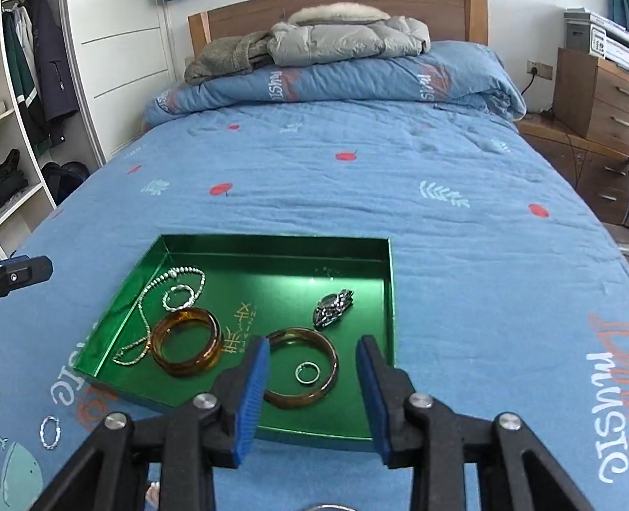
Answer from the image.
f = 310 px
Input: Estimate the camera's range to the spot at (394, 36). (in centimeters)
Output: 86.9cm.
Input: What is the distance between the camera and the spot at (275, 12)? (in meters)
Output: 1.173m.
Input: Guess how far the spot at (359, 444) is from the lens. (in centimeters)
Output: 18.0cm.
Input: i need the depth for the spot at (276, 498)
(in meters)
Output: 0.168m.
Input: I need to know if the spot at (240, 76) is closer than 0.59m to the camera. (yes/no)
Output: No.
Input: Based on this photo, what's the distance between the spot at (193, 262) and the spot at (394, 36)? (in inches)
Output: 41.0in.
